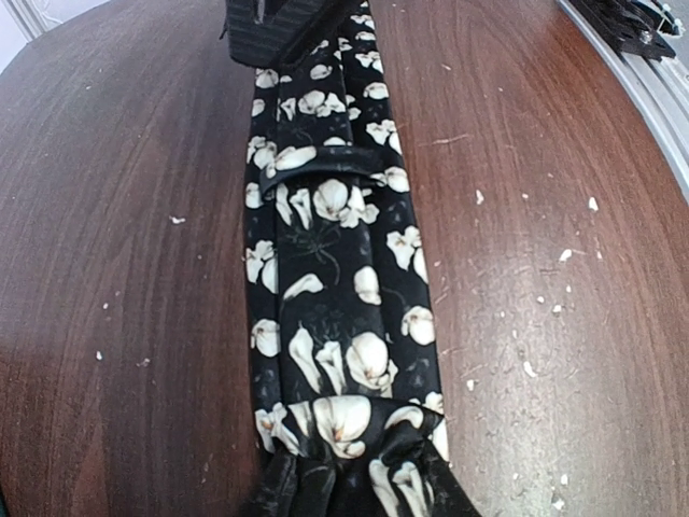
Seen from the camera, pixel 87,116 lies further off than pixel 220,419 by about 8.4 cm.
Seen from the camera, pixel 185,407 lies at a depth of 11.1 cm.
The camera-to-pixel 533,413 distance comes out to 10.2 cm.
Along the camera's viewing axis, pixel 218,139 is 16.2 cm out.
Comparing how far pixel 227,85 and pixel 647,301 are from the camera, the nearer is pixel 647,301.
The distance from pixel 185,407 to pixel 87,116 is 21.8 cm.
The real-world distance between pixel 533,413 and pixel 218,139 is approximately 17.7 cm.
